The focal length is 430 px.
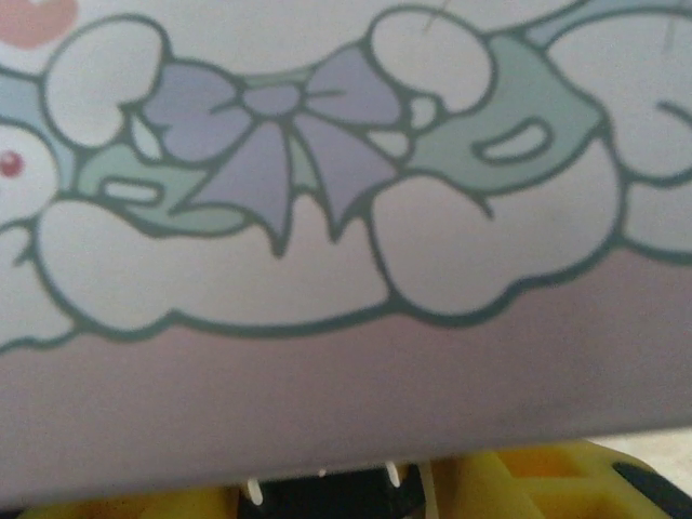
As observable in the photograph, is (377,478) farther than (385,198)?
Yes

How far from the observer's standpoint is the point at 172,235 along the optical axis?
4.9cm

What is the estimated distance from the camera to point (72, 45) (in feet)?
0.185

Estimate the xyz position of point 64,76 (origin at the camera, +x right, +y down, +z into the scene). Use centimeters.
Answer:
(-3.6, -2.5, 5.6)

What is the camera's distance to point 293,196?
0.050m

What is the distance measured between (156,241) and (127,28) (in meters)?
0.030

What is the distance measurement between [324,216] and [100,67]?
0.121ft

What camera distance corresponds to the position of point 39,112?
5.5 centimetres

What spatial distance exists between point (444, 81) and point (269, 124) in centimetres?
2.2

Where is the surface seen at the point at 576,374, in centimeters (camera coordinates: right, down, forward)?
(2.7, 1.2, 4.7)

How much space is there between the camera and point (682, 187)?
4.8cm

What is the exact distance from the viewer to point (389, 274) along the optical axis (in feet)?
0.157

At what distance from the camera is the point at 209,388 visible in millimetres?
47

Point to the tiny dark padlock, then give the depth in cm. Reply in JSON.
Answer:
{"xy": [324, 495], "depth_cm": 8.6}

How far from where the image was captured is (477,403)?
47 millimetres
